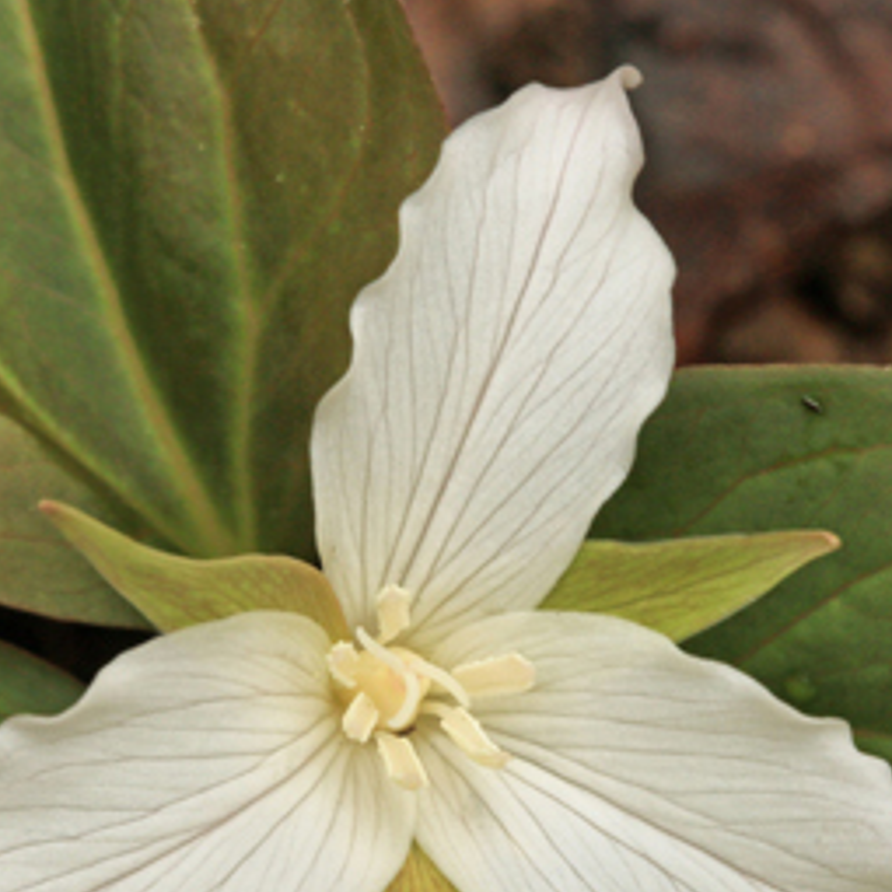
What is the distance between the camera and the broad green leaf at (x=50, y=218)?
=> approximately 19.7 cm
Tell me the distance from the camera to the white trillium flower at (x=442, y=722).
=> approximately 18.0 cm
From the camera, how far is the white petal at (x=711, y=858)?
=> approximately 17.5 cm
